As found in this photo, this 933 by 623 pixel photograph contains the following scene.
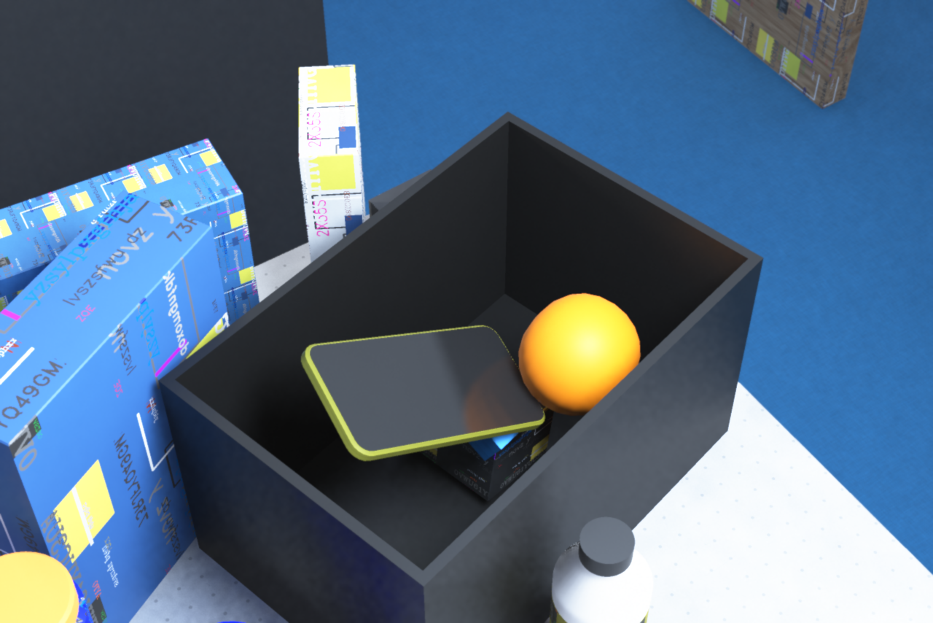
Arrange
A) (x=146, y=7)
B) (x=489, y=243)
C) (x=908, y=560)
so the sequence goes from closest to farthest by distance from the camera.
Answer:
(x=908, y=560) → (x=489, y=243) → (x=146, y=7)

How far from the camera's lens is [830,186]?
2.545 m

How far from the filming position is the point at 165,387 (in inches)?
33.42

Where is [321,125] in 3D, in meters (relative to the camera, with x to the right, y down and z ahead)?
(-0.092, -0.118, 0.972)

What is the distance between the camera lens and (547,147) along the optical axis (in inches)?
38.67

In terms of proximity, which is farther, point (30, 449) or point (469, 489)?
point (469, 489)

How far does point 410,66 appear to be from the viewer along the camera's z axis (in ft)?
9.033

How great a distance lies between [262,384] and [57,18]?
20.44 inches

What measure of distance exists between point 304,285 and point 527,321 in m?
0.242

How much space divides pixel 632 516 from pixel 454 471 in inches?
4.67

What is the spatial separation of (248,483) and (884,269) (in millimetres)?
1762

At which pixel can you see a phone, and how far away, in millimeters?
(420, 390), 884 millimeters

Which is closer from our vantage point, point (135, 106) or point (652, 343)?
point (652, 343)

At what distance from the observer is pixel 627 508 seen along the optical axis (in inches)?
37.56

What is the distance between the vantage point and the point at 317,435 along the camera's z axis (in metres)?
1.009

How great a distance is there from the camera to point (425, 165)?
8.470 feet

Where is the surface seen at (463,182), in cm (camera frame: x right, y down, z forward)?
(-0.2, -8.3, 98.9)

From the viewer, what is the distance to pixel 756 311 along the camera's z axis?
2.362 m
